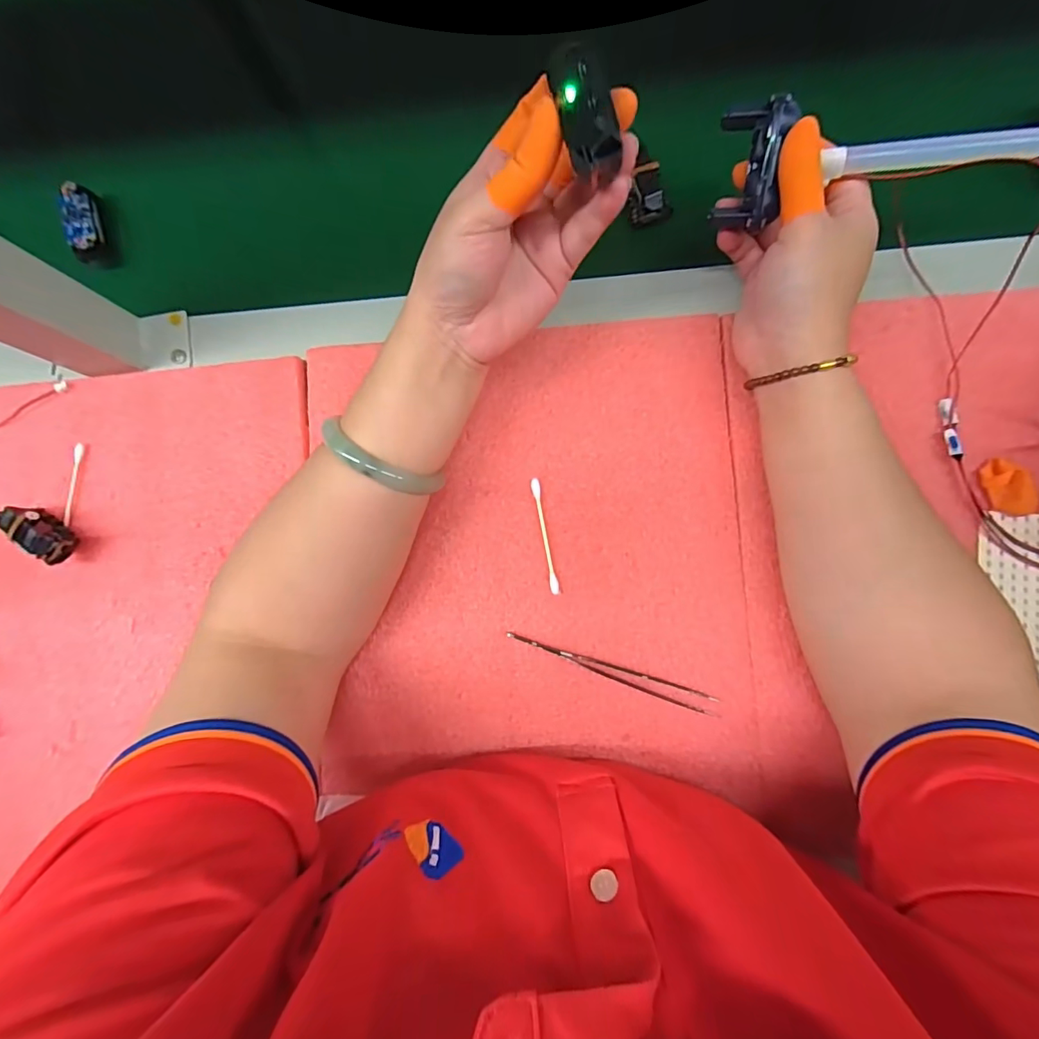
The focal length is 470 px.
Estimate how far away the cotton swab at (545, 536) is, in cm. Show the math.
Opposite edges: (533, 477), (557, 595)
True span across the line of sight ≈ 7.6 cm
Span in the image = √((557 − 533)² + (595 − 477)²) = 120 px
Depth = focal length × true span ÷ span in the image = 470 × 7.6 ÷ 120 = 29.8 cm
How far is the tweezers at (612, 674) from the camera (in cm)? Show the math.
Opposite edges: (506, 633), (716, 703)
True span across the line of sight ≈ 13.6 cm
Span in the image = √((716 − 506)² + (703 − 633)²) = 221 px
Depth = focal length × true span ÷ span in the image = 470 × 13.6 ÷ 221 = 28.9 cm
